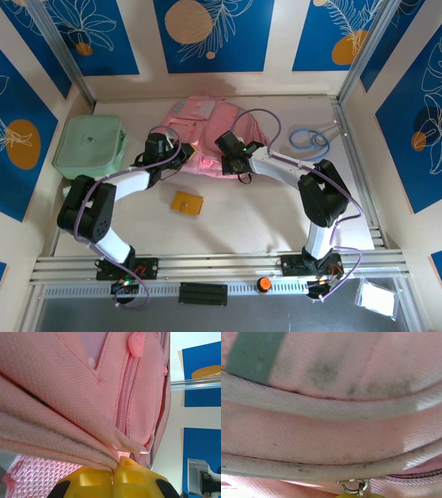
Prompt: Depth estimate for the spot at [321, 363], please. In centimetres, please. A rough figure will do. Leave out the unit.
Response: 7

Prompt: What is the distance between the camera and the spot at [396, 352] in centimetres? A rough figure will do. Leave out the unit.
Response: 7

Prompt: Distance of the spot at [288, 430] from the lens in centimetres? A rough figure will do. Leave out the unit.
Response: 8

